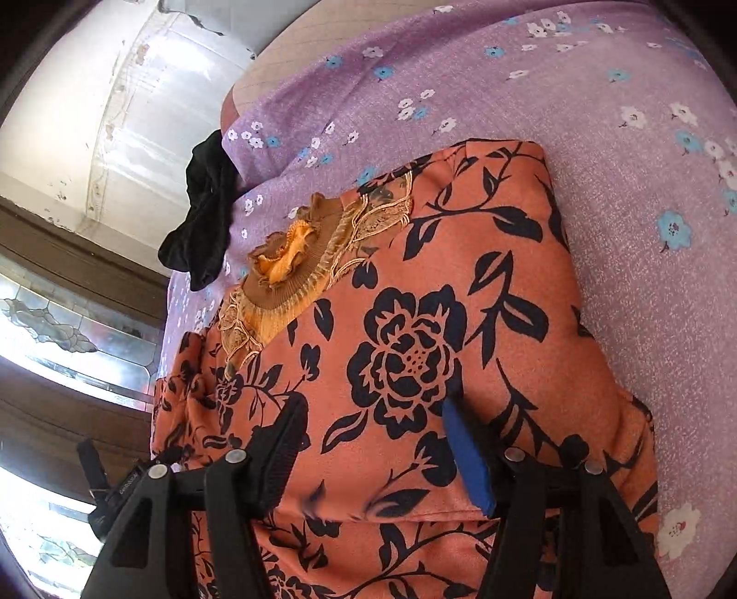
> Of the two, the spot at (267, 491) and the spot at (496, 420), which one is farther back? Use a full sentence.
As for the spot at (267, 491) and the spot at (496, 420), the farther away is the spot at (496, 420).
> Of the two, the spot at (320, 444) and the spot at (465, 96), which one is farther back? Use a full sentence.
As for the spot at (320, 444) and the spot at (465, 96), the farther away is the spot at (465, 96).
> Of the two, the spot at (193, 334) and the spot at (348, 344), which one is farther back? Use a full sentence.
As for the spot at (193, 334) and the spot at (348, 344), the farther away is the spot at (193, 334).
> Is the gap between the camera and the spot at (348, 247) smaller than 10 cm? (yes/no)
no
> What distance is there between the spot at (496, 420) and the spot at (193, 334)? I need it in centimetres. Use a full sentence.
The straight-line distance between the spot at (496, 420) and the spot at (193, 334) is 36.9 cm.
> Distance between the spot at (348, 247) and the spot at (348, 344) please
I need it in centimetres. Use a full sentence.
distance from the spot at (348, 247) to the spot at (348, 344) is roughly 7.7 cm
